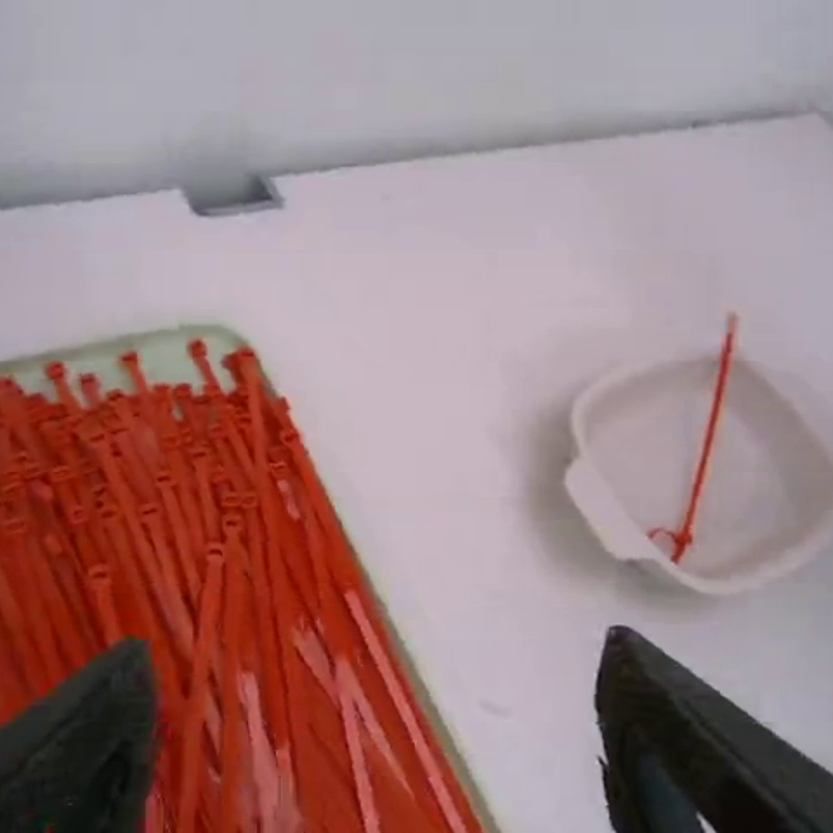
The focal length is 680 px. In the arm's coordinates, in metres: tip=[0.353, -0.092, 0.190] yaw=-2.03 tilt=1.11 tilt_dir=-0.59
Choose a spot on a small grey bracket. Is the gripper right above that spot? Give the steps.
Small grey bracket: at (231, 198)
Spot straight below the gripper: below the image
Error right in the image ≈ -0.051 m
Error up in the image ≈ 0.383 m
Image right, in the arm's axes = (cos(yaw), sin(yaw)) = (cos(-2.03), sin(-2.03)) = (-0.443, -0.896)
Image up, in the arm's axes = (-sin(yaw), cos(yaw)) = (0.896, -0.443)
Move = error right × image right + error up × image up = -0.051 × (-0.443, -0.896) + 0.383 × (0.896, -0.443) = (0.366, -0.124) m
Goal = tip + move = (0.353, -0.092) + (0.366, -0.124) = (0.719, -0.216) m
Length of the move = √(0.366² + (-0.124)²) = 0.386 m
Lined up (within 0.02 m)? 0.386 ≥ 0.02, so no
